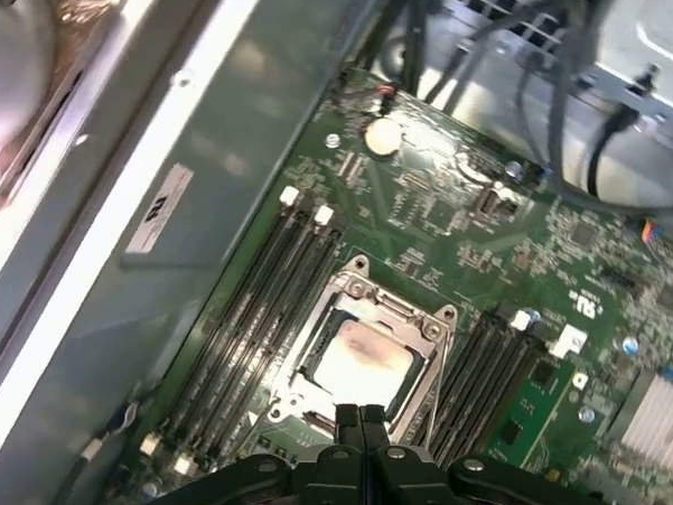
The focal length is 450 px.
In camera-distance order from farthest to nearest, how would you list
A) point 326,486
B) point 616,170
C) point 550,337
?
point 616,170 → point 550,337 → point 326,486

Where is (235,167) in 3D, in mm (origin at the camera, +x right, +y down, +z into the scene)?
(-41, -34, 179)

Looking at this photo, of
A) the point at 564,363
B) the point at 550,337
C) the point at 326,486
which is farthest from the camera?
the point at 550,337

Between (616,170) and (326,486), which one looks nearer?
(326,486)

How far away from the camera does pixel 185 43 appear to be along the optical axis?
0.317 feet

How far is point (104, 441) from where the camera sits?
206 mm

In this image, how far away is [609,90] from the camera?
17.5 centimetres

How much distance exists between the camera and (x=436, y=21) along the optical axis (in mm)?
266

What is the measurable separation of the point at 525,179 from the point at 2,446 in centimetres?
24.7

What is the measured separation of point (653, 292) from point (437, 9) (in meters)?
0.20

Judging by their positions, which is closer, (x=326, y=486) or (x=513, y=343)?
(x=326, y=486)

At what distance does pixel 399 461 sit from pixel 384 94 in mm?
184

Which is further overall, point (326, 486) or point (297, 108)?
point (297, 108)

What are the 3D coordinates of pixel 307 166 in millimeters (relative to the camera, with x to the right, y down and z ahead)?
(-16, -48, 246)

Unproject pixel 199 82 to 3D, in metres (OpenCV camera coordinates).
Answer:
(-0.030, -0.037, 0.097)

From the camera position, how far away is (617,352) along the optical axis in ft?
0.80

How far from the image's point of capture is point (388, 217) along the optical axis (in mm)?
245

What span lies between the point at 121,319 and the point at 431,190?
16.7 cm

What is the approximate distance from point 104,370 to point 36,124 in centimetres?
18.1

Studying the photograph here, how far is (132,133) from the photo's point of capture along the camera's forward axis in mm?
96

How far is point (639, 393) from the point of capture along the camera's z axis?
0.781ft

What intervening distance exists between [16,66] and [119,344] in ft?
0.61

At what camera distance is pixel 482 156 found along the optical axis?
0.25 metres
